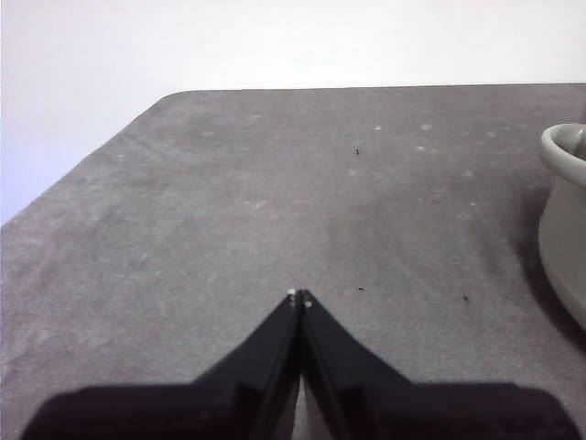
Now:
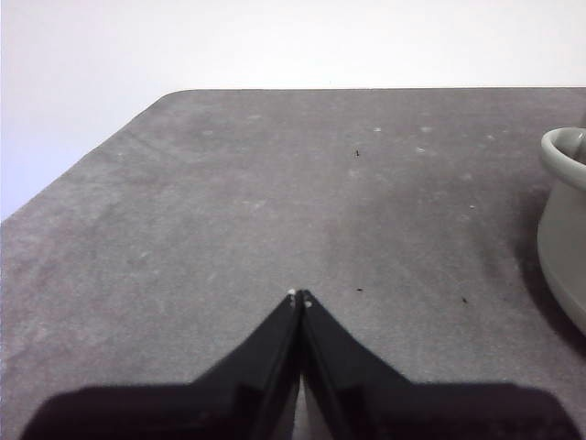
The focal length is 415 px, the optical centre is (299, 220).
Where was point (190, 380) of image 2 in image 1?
[191, 381]
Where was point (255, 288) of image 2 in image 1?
[256, 288]
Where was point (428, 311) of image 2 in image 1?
[430, 309]
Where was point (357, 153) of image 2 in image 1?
[357, 152]
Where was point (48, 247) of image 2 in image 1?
[49, 249]
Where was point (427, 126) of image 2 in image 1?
[427, 123]
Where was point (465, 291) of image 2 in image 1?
[466, 290]
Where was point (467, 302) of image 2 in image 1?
[468, 301]
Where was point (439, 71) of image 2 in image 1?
[439, 69]
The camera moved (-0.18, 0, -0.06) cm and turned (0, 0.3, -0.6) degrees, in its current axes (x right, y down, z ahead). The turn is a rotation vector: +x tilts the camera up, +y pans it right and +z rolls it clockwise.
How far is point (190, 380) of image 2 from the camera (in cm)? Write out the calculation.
Same point in image 1: (191, 381)
Lens distortion: small
Without the rotation = (191, 381) rotated by (0, -0.3, 0.6) degrees = (187, 380)
Shift in x = 187 - 190 = -3 px, too small to triangulate
Depth by eye ~ 24.7 cm
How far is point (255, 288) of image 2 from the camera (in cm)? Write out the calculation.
Same point in image 1: (256, 288)
Lens distortion: small
Without the rotation = (256, 288) rotated by (0, -0.3, 0.6) degrees = (253, 288)
Shift in x = 253 - 255 = -2 px, too small to triangulate
Depth by eye ~ 31.2 cm
